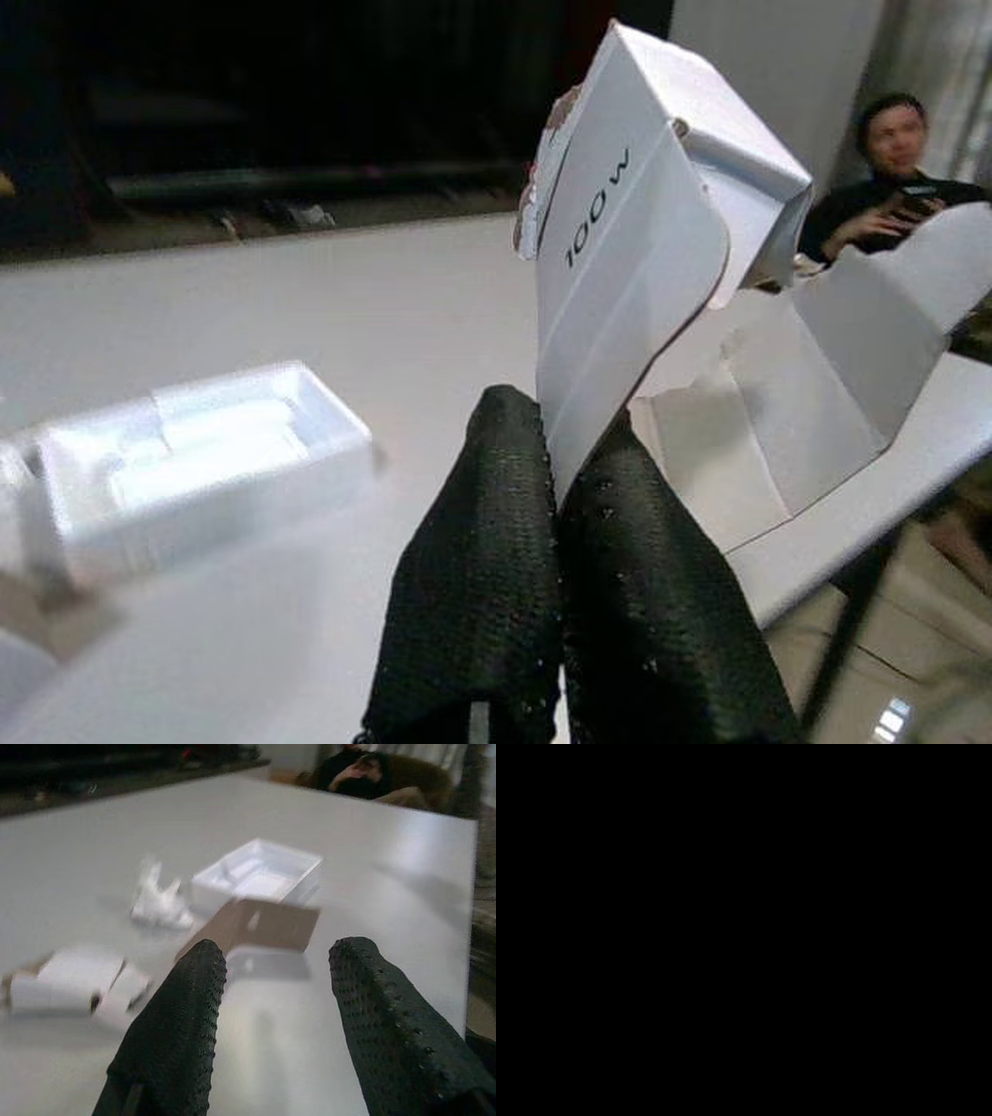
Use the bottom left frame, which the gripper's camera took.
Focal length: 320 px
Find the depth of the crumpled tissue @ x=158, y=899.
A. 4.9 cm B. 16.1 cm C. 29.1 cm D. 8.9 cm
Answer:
C
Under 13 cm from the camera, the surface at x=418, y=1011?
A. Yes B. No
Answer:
A
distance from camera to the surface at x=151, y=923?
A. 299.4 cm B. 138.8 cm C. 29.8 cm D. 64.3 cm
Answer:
C
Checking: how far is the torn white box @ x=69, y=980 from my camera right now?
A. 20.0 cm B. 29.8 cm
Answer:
A
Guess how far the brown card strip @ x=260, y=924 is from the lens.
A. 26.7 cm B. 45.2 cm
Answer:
A
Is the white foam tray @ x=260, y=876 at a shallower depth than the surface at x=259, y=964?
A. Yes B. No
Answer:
B
